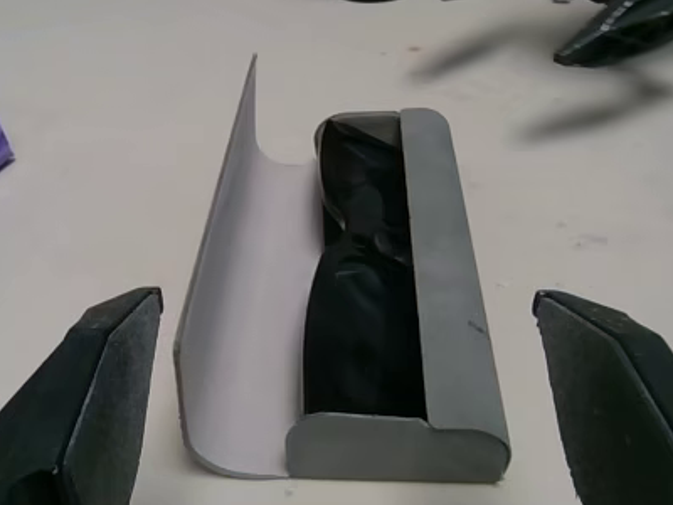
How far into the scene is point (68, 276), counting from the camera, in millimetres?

248 millimetres.

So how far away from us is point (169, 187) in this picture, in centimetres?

28.7 centimetres.

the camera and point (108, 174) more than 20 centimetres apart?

Yes.

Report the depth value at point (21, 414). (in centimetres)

8.0 centimetres.

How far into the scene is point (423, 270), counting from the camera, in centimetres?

20.4 centimetres.

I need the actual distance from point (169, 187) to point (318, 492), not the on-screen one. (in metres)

0.159 metres.

